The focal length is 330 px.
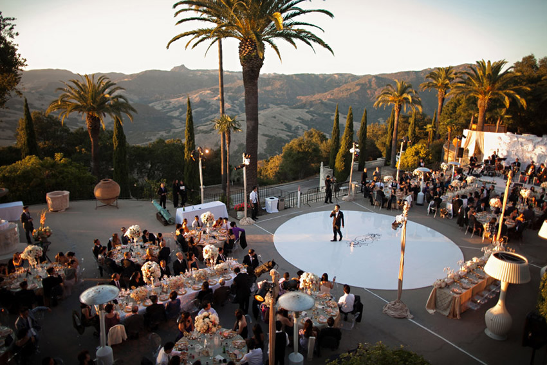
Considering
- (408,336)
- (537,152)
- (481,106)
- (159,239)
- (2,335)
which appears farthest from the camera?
(481,106)

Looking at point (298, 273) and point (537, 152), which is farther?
point (537, 152)

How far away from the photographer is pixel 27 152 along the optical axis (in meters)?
26.7

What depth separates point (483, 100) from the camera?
102 ft

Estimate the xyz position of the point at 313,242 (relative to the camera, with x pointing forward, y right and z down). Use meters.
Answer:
(15.54, 1.87, 2.79)

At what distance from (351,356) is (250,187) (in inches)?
608

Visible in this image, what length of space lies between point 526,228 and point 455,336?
1160 centimetres

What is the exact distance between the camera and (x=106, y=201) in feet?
65.5

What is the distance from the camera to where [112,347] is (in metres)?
8.41

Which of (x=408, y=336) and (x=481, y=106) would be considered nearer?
(x=408, y=336)

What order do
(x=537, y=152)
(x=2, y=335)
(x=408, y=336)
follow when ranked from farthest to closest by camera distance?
(x=537, y=152), (x=408, y=336), (x=2, y=335)

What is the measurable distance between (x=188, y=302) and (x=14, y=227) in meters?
8.47

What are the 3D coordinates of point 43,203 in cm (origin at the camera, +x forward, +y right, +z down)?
(2094, -1445, 129)

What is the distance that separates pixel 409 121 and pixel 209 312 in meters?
49.5

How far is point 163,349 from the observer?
22.9 feet

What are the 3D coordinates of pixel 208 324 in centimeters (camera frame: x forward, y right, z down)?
(683, -133, 290)

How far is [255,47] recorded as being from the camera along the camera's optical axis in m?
18.1

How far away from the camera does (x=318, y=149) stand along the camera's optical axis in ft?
161

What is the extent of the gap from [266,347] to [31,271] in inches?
311

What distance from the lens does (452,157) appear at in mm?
36094

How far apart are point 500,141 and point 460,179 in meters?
9.13

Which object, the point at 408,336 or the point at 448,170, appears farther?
the point at 448,170

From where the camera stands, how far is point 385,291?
37.5 ft
